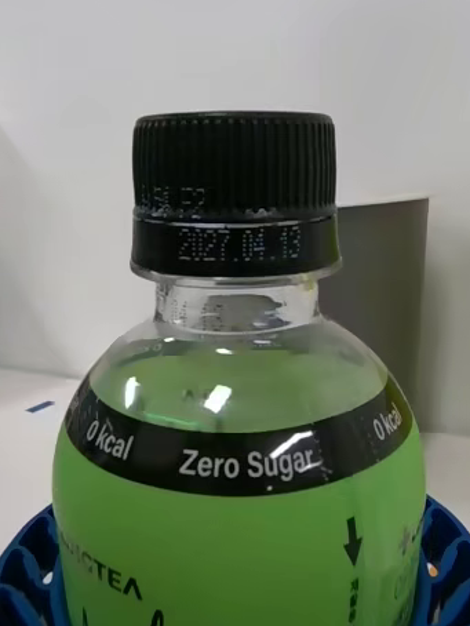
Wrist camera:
Measured from the camera, the gray bin at pixel (378, 301) is 14.6 inches away.
Taking depth into account, the gray bin at pixel (378, 301) and pixel (404, 253) are 1.5 inches apart.
Pixel (440, 458) is at a depth of 18.6 inches.
From where the picture was taken, pixel (35, 4) is about 26.5 inches away.
The camera is separated from pixel (404, 253) by 14.7 inches.
